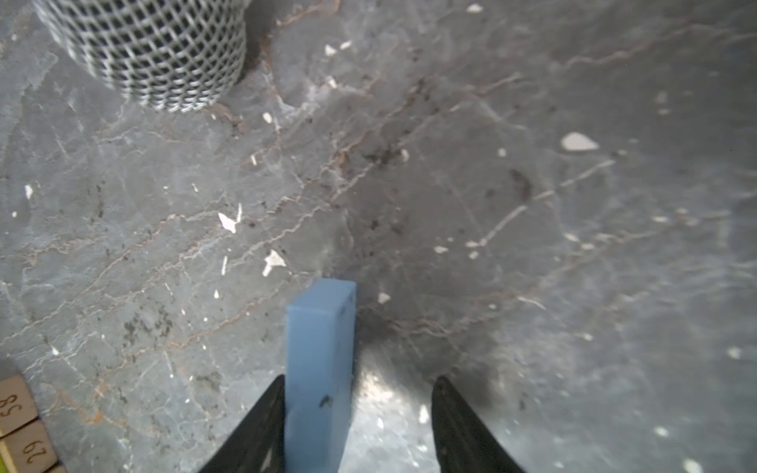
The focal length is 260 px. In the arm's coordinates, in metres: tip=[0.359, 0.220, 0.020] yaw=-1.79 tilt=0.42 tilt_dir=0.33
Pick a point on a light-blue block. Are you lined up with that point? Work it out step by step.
Light-blue block: at (321, 312)
Going straight down, the gripper lands at: (360, 387)
Error right in the image ≈ -0.005 m
Error up in the image ≈ 0.034 m
Image right, in the arm's axes = (cos(yaw), sin(yaw)) = (cos(-1.79), sin(-1.79)) = (-0.217, -0.976)
Image up, in the arm's axes = (-sin(yaw), cos(yaw)) = (0.976, -0.217)
Move = error right × image right + error up × image up = -0.005 × (-0.217, -0.976) + 0.034 × (0.976, -0.217) = (0.034, -0.002) m
New position = tip + move = (0.359, 0.220) + (0.034, -0.002) = (0.393, 0.218) m
Length of the move = √(0.034² + (-0.002)²) = 0.034 m
Lined up (within 0.02 m)? 0.034 ≥ 0.02, so no
